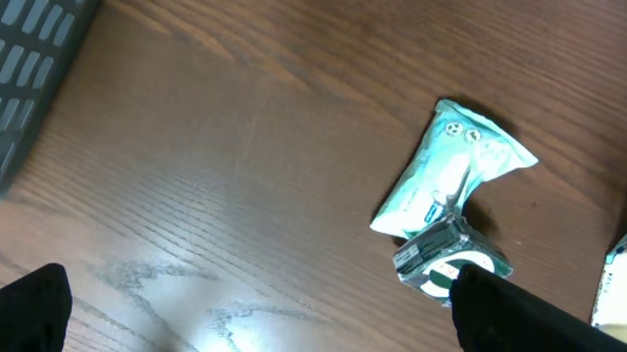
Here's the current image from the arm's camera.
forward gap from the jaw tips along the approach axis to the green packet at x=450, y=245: 16 centimeters
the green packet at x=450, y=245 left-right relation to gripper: right
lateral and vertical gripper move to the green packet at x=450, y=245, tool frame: right: 14 centimeters and down: 12 centimeters
